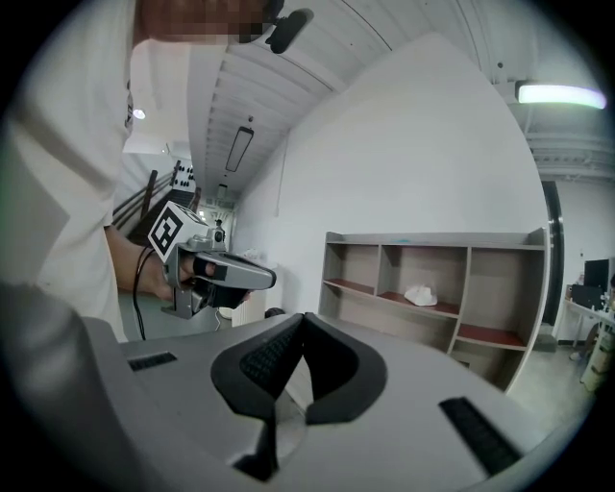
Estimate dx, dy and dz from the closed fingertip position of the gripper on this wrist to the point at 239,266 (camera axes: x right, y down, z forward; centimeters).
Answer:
(-8.1, -2.3, 6.4)

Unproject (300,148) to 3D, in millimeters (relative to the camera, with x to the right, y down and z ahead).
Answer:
(-110, -1062, 1464)

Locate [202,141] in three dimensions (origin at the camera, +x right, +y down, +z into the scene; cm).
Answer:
(-176.9, -166.4, 177.1)

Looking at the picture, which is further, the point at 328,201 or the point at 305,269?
the point at 305,269

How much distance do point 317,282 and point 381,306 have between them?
48.5 centimetres

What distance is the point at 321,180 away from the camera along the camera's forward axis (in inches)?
43.44

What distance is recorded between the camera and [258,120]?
5.293 feet

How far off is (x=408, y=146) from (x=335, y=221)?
1.982ft

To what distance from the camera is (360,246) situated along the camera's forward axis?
0.77 m

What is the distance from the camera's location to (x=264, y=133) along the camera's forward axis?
1861mm

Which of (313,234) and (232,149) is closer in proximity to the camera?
(313,234)

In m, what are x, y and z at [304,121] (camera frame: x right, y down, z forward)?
(-0.074, -1.512, 1.500)

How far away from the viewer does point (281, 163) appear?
1.85 meters

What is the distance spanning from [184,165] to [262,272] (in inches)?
282.38

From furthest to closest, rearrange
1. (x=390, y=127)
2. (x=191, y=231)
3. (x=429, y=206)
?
(x=390, y=127) > (x=429, y=206) > (x=191, y=231)

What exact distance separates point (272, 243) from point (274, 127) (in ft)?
5.54

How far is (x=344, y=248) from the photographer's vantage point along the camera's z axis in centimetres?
85.4

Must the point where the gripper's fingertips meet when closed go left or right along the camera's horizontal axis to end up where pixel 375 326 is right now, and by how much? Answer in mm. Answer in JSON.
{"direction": "right", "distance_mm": 327}

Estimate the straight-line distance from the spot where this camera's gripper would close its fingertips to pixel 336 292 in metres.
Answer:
0.79

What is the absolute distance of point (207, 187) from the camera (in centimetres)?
377.8

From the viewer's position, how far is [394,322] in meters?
0.56

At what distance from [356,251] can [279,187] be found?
55.06 inches

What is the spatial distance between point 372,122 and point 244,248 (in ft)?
9.40

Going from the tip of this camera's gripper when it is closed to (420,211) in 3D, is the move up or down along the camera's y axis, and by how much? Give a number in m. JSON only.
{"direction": "up", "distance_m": 0.189}

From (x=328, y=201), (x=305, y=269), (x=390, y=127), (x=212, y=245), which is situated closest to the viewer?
(x=212, y=245)

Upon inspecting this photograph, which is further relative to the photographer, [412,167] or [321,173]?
[321,173]

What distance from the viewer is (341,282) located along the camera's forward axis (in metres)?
0.75
